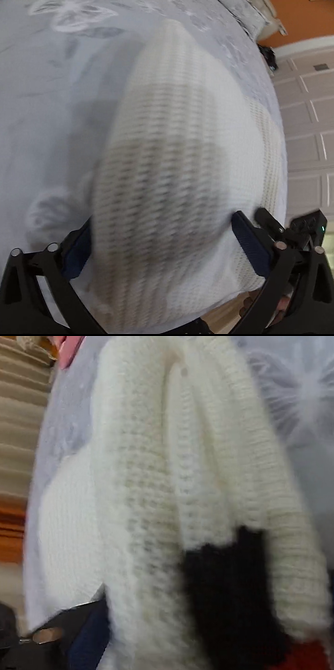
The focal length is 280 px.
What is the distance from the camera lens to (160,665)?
80 mm

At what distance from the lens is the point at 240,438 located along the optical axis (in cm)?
10.4

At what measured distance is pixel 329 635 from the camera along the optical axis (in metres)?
0.081

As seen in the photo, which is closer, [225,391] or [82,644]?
[82,644]

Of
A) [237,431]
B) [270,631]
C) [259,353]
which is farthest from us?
[259,353]

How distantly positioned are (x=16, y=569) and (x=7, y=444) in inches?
30.91

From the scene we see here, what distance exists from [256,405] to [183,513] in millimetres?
63

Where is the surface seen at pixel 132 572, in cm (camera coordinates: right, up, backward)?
(-1.1, -2.1, -8.5)

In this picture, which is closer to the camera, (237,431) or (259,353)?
(237,431)

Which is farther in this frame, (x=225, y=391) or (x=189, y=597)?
(x=225, y=391)

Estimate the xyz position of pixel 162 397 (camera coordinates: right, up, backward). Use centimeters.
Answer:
(-0.3, 4.1, -10.6)

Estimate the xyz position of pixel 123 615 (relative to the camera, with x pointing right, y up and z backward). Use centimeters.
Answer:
(-1.5, -3.5, -8.5)

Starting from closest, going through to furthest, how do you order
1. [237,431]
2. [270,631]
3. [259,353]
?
[270,631], [237,431], [259,353]

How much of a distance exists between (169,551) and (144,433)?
0.137 ft

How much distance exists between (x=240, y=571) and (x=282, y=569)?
16mm

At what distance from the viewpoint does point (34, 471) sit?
99.7 centimetres

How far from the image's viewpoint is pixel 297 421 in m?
0.118

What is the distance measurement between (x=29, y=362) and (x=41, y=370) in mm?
148

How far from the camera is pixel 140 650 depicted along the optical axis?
8.1cm

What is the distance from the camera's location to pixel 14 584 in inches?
53.07

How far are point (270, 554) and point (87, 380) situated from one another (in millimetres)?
564

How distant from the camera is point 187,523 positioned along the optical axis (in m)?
0.090

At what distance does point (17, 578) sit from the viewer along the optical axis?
4.513 feet
